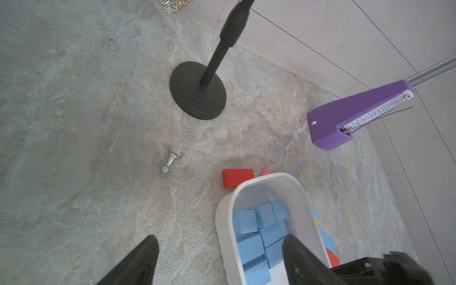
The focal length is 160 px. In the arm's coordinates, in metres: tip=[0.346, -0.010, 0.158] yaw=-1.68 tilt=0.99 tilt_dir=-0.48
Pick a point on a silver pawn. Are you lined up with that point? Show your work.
Silver pawn: at (171, 160)
Spot straight below the gripper: (169, 233)
Offset right in the image ≈ -0.012 m
Offset up in the image ≈ 0.088 m
Image right, in the arm's axes = (cos(yaw), sin(yaw)) = (cos(-1.68), sin(-1.68)) = (-0.109, -0.994)
Image up, in the arm's axes = (-sin(yaw), cos(yaw)) = (0.994, -0.109)
Move = offset right × image right + offset up × image up = -0.012 × (-0.109, -0.994) + 0.088 × (0.994, -0.109) = (0.089, 0.002) m
New position = tip + move = (0.346, -0.010) + (0.089, 0.002) = (0.435, -0.008) m
Length of the move = √(0.089² + 0.002²) = 0.089 m
Lined up (within 0.02 m)? 0.089 ≥ 0.02, so no
